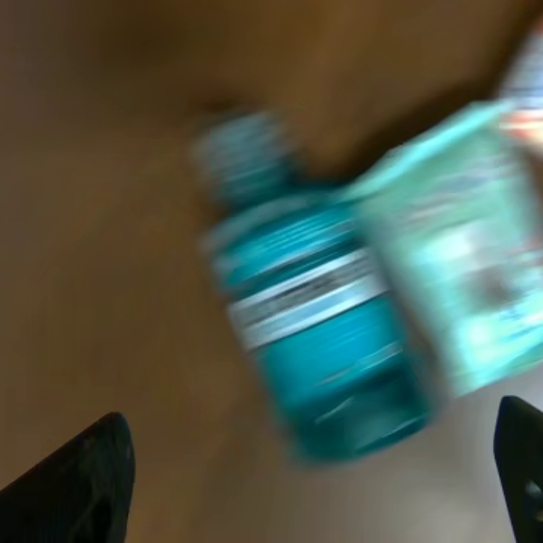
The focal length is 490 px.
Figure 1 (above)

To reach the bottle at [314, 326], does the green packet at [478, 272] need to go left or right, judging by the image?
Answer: left
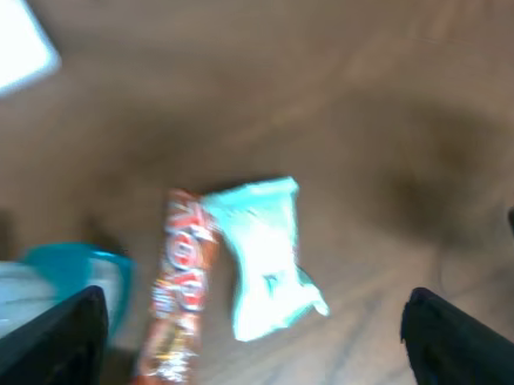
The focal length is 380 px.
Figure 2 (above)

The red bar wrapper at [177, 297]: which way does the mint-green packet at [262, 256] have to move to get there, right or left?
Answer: left
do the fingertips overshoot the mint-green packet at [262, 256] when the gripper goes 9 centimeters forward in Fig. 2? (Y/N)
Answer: N
